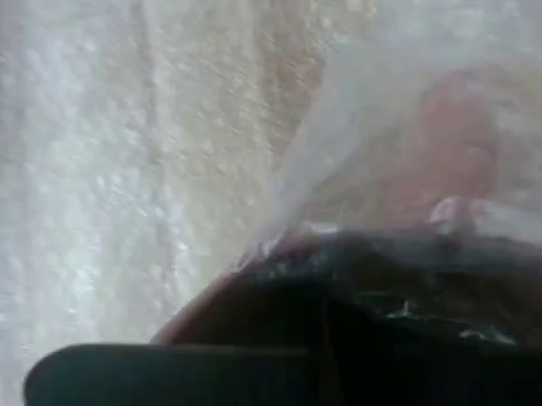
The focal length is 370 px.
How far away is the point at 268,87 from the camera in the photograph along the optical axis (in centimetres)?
13.0

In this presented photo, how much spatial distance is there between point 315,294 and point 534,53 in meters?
0.10

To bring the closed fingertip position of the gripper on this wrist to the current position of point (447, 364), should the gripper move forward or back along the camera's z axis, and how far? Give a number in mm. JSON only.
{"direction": "back", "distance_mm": 68}

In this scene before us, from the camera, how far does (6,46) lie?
15.5 cm

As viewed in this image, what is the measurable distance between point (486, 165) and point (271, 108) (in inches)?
2.97

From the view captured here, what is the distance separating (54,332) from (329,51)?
0.513 ft

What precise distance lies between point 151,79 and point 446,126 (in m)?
0.11

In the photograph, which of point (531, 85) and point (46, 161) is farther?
point (46, 161)

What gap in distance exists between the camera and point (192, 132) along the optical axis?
13.8cm

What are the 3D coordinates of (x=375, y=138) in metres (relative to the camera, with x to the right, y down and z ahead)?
(0.037, -0.023, 0.127)

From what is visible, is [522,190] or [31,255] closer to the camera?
[522,190]

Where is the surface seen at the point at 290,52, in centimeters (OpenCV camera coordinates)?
(0.7, -5.3, 12.7)

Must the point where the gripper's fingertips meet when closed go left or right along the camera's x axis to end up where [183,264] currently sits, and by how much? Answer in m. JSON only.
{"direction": "left", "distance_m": 0.049}

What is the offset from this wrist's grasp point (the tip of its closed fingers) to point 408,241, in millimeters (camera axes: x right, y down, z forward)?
(31, -6, 14)

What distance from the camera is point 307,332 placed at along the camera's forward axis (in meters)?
0.06

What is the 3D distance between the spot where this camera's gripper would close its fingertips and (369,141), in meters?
0.05

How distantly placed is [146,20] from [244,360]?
142 mm

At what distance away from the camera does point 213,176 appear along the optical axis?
0.447 feet

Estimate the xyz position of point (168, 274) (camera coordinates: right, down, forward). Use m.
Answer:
(-0.039, 0.028, 0.143)

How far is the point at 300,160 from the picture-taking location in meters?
0.13

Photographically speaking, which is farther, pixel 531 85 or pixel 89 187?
pixel 89 187

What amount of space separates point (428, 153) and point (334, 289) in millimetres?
68

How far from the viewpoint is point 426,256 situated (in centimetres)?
12.1

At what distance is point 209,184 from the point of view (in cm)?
13.7

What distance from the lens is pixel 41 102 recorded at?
0.499ft
